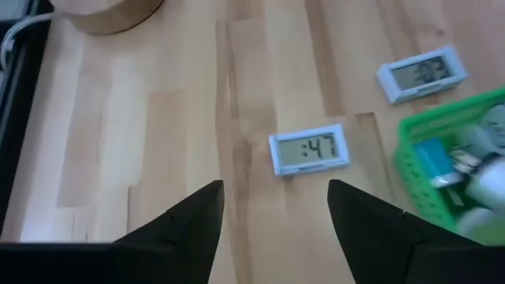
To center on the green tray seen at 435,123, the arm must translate right.
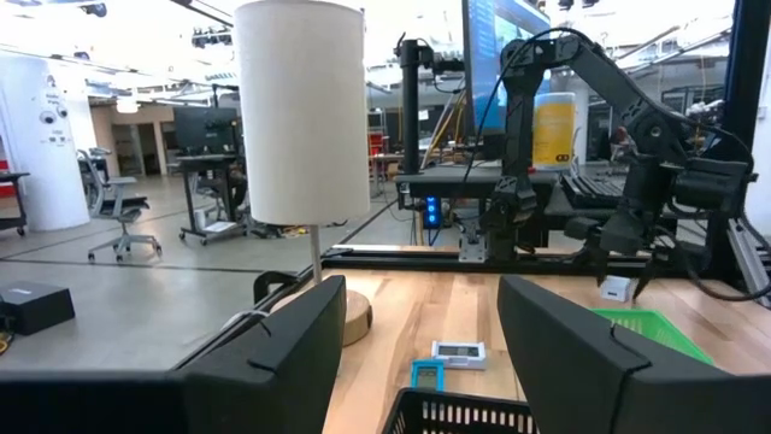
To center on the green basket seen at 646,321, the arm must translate right.
